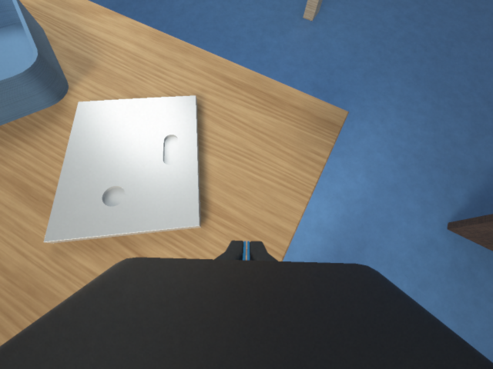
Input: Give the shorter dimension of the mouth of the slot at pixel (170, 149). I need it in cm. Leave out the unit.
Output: 2.0
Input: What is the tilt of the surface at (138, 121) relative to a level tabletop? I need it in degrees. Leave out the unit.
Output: 0
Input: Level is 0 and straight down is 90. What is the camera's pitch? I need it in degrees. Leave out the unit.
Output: 68
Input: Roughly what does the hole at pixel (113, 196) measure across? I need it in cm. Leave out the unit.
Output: 2.7
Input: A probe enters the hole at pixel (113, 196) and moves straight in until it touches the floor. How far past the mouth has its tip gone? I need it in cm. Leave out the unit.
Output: 0.5
